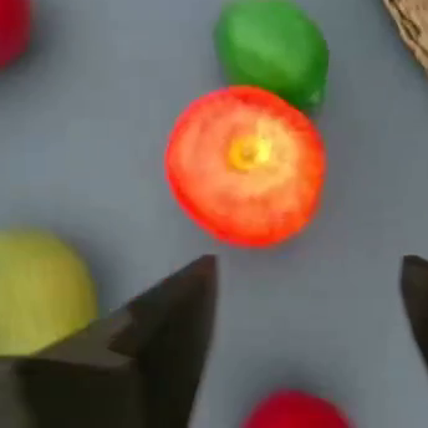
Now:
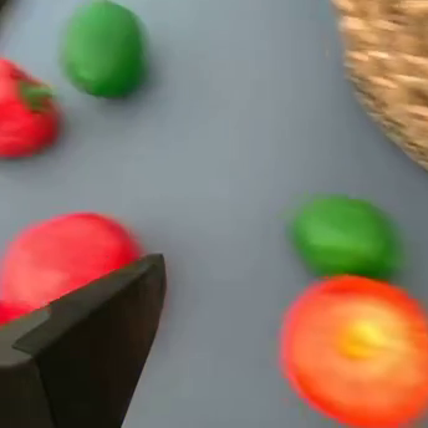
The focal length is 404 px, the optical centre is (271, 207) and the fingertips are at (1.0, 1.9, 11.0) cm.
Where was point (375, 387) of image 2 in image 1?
[248, 203]
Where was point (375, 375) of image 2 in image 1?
[251, 191]
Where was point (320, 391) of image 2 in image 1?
[191, 194]
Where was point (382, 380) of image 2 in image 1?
[257, 198]
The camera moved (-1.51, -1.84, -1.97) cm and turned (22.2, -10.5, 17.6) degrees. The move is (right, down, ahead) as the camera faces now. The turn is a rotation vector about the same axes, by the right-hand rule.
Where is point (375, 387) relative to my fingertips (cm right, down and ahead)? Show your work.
Same point in image 1: (248, 203)
Lens distortion: small
With the camera's turn undone = (248, 203) rotated by (-22.2, 10.5, -17.6) degrees = (349, 362)
Parallax in x = 349 - 375 = -26 px
Pixels from centre = 349 - 271 = 78 px
Depth = (focal length * move right - pixels from centre * move ahead) / parallax = (404 * (-1.51) - 78 * (-1.97)) / (-26) = (-610.04 - (-153.66)) / (-26) = -456.38 / (-26) = 17.6 cm
Right of the camera = (x - centre x) * depth / focal length = (375 - 271) * 17.6 / 404 = 4.5 cm
Down from the camera = (y - centre y) * depth / focal length = (387 - 207) * 17.6 / 404 = 7.8 cm
From the fingertips = (right, down, depth) - fingertips = (4.5, 7.8, 17.6) - (1.0, 1.9, 11.0) = (3.5, 5.9, 6.6) cm
Between the fingers? no
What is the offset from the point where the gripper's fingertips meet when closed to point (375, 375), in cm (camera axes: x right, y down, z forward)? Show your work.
Same point in image 1: (251, 191)
Lens distortion: small
With the camera's turn undone = (251, 191) rotated by (-22.2, 10.5, -17.6) degrees = (347, 347)
Parallax in x = 347 - 375 = -28 px
Pixels from centre = 347 - 271 = 76 px
Depth = (focal length * move right - pixels from centre * move ahead) / parallax = (404 * (-1.51) - 76 * (-1.97)) / (-28) = (-610.04 - (-149.72)) / (-28) = -460.32 / (-28) = 16.4 cm
Right of the camera = (x - centre x) * depth / focal length = (375 - 271) * 16.4 / 404 = 4.2 cm
Down from the camera = (y - centre y) * depth / focal length = (375 - 207) * 16.4 / 404 = 6.8 cm
From the fingertips = (right, down, depth) - fingertips = (4.2, 6.8, 16.4) - (1.0, 1.9, 11.0) = (3.2, 4.9, 5.4) cm
Between the fingers? no
